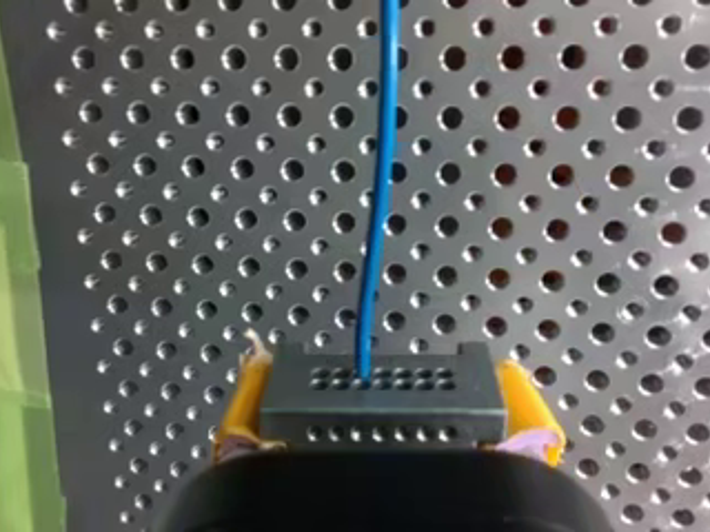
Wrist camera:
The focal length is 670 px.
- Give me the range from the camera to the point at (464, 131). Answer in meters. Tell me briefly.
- In camera coordinates, the point at (464, 131) has a depth of 0.242 metres.
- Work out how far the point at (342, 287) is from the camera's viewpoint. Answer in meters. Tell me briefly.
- From the lens, the point at (342, 287) is about 0.269 metres away.
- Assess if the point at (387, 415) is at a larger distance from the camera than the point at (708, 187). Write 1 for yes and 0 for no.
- 0
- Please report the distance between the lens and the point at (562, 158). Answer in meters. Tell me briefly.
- The point at (562, 158) sits 0.239 metres from the camera.
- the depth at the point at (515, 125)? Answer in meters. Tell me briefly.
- The range from the camera to the point at (515, 125) is 0.242 metres.
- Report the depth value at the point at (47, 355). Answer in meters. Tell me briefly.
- The point at (47, 355) has a depth from the camera of 0.306 metres.
